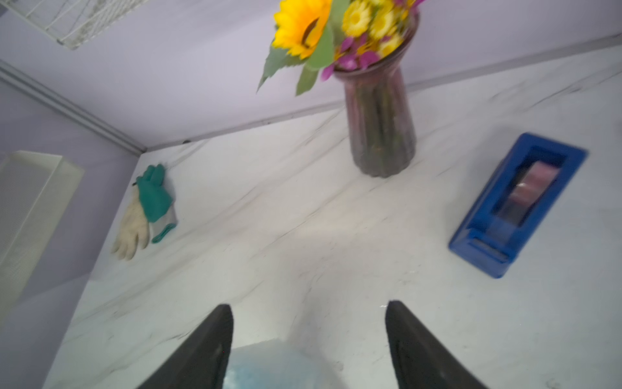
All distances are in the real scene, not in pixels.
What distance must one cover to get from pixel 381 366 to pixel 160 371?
1.000 ft

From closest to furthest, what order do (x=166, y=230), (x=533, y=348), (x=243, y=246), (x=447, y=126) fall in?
(x=533, y=348) → (x=447, y=126) → (x=243, y=246) → (x=166, y=230)

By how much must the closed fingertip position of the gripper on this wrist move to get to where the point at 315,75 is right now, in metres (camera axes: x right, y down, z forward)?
(0.007, -0.158, 0.123)

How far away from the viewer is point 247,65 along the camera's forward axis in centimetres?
44.6

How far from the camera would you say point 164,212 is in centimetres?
54.2

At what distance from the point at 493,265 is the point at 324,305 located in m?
0.22

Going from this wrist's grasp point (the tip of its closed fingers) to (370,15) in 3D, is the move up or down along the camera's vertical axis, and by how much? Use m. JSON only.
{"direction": "up", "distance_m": 0.196}

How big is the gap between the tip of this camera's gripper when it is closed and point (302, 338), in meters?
0.28

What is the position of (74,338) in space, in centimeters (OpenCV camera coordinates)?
(-54.2, 32.5, 50.9)

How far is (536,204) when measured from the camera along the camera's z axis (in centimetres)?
23.3

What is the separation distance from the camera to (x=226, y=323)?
0.09 metres

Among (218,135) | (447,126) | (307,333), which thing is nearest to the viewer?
(307,333)

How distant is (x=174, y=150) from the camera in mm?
654

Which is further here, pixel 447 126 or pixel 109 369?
pixel 109 369

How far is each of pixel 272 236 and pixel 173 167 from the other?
1.334 feet

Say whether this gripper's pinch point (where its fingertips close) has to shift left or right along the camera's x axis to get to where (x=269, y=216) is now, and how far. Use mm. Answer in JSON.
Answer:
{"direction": "left", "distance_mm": 75}

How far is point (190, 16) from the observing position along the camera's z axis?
1.233 feet

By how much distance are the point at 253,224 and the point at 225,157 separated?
20.5cm

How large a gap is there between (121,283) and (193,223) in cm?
22.4

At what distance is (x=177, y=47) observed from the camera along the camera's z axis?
0.43 metres

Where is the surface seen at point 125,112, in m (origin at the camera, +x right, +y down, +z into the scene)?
(-0.506, -0.201, 0.606)

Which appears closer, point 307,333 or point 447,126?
point 307,333

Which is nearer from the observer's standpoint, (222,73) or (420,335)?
(420,335)

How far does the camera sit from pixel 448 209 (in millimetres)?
319

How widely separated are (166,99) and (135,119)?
0.520 feet

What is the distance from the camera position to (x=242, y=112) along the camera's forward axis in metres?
0.56

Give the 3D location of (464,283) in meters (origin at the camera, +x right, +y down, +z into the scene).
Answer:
(0.201, 0.112, 0.280)
